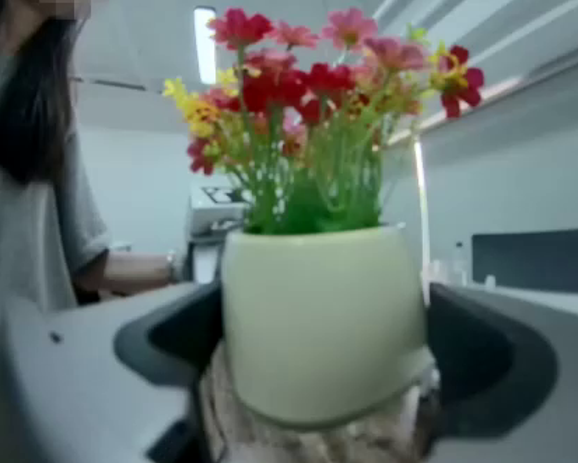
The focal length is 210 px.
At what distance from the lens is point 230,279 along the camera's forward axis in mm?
96

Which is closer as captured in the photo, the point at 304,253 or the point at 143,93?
the point at 304,253

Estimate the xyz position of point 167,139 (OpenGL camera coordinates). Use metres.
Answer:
(-2.305, 1.601, -3.423)

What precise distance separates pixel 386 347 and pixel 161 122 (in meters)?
4.608

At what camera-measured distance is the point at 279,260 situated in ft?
0.258

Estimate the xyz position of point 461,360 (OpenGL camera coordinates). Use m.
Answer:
(0.069, -0.059, -0.069)

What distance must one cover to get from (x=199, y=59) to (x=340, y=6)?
5.739ft

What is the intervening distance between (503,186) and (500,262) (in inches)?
18.82

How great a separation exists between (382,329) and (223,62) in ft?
12.058

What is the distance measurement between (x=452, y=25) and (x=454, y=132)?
2.234 feet

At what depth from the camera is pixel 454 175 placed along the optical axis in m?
1.099

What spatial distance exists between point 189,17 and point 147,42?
3.041ft

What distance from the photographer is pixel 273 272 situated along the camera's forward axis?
0.080m

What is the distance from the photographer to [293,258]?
0.077 m

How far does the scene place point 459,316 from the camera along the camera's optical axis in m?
0.070

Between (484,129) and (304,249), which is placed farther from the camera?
(484,129)

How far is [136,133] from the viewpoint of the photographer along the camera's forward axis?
3165mm

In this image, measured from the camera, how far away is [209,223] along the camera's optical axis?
0.743 ft

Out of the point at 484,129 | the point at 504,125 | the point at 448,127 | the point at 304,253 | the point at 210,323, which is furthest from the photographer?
the point at 448,127

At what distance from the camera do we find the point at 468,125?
0.925 meters

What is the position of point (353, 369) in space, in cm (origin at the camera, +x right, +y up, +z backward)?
(2.4, -5.6, -7.7)

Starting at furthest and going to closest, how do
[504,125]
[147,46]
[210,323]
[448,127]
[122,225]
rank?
[122,225] > [147,46] > [448,127] > [504,125] > [210,323]

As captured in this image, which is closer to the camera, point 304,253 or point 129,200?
point 304,253
